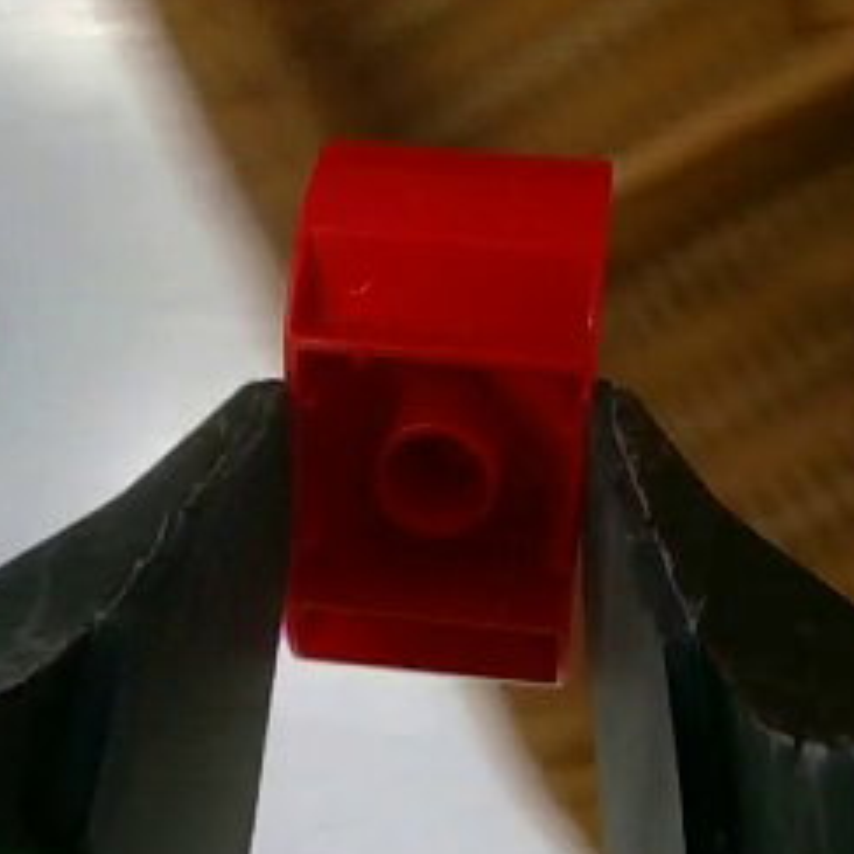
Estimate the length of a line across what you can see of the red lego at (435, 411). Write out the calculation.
Physical size ≈ 5.6 cm
Endpoints: (413, 668), (459, 152)
Apparent size = √((459 - 413)² + (668 - 152)²) = 518 px
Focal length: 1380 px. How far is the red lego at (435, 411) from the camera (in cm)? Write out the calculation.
Distance = focal length × physical size / apparent size = 1380 × 5.6 / 518 = 14.9 cm
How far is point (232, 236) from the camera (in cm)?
29.1
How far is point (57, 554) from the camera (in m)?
0.10
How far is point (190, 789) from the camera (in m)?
0.10
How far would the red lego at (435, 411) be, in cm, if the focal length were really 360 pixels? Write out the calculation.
Distance = focal length × physical size / apparent size = 360 × 5.6 / 518 = 3.9 cm
